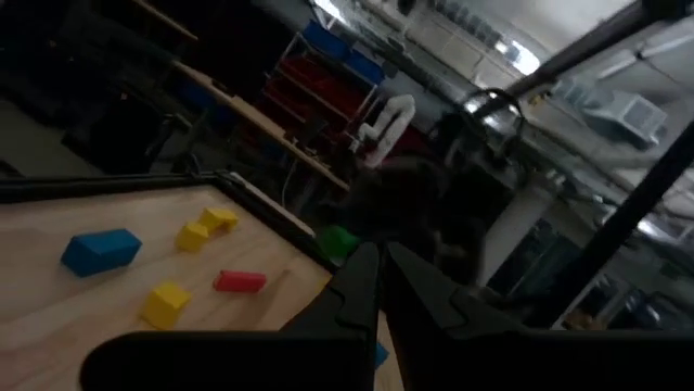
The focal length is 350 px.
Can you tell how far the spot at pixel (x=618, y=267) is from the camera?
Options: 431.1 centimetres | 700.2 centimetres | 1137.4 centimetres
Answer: 431.1 centimetres
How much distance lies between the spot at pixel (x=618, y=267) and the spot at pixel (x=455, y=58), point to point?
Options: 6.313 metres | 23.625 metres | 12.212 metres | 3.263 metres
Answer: 3.263 metres
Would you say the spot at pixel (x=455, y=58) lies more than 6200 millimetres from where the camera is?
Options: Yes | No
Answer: No
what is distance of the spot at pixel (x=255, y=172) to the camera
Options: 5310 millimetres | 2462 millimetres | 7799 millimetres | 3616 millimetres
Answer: 3616 millimetres
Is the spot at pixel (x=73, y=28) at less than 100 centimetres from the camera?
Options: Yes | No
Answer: No
